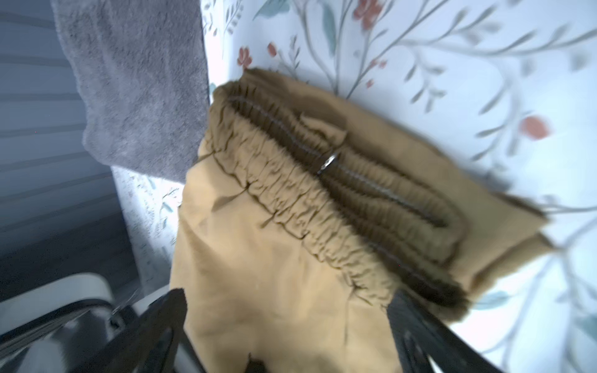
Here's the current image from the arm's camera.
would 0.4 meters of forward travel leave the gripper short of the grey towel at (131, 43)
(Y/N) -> N.
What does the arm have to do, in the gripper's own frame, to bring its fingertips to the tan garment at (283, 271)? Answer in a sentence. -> The TCP reaches the tan garment at (283, 271) after a tool-frame translation of 0.002 meters to the left, 0.041 meters down and 0.053 meters forward.
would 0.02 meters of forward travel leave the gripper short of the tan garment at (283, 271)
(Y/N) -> Y.
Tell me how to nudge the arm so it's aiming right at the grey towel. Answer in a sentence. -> For the TCP to aim directly at the grey towel, the required in-plane correction is 0.152 meters to the left and 0.110 meters up.
